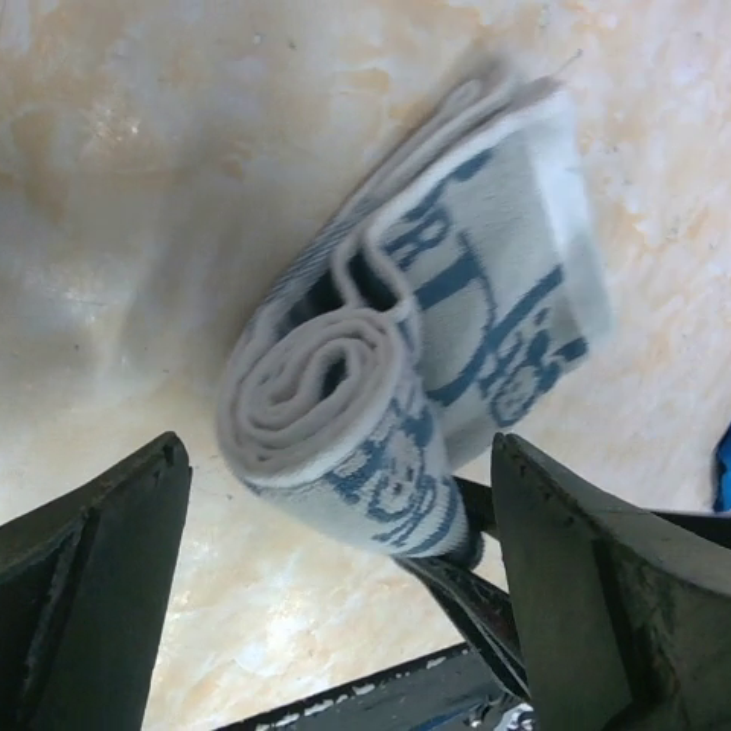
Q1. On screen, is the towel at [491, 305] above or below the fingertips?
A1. above

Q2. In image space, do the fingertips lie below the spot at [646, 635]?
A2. no

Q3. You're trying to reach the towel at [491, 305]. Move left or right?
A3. right

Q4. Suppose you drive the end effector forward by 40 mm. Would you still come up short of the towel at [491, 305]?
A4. yes

